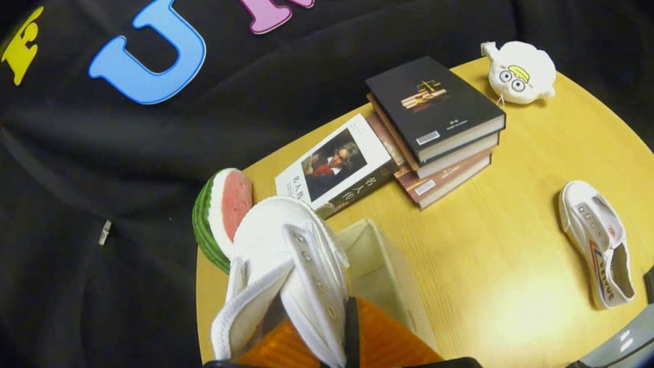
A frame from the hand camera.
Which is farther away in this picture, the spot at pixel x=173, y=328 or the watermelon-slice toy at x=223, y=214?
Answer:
spot at pixel x=173, y=328
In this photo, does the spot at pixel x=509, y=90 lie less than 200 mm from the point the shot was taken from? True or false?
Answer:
false
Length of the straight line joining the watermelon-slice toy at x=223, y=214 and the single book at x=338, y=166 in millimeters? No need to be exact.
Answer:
270
